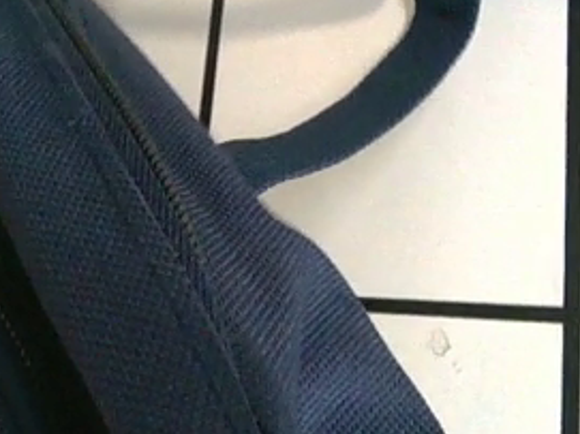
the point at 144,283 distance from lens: 8.8cm
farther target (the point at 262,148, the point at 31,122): The point at 262,148
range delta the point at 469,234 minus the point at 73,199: 12.0cm
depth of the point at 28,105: 10.3cm
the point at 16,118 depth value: 10.2cm
